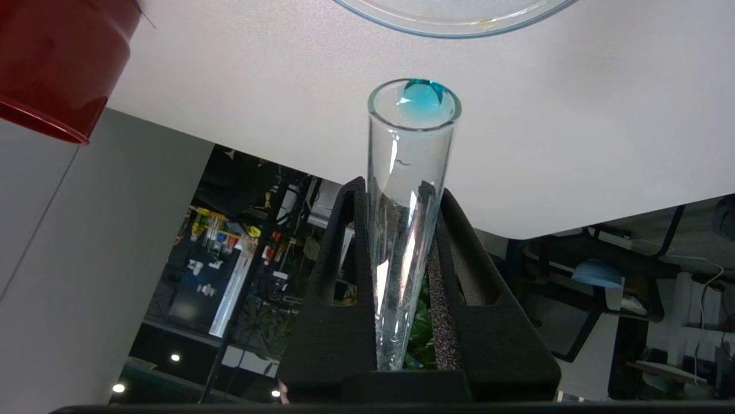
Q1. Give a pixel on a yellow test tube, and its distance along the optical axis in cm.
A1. I can't tell, because I don't see any yellow test tube.

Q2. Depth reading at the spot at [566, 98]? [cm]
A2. 18.1 centimeters

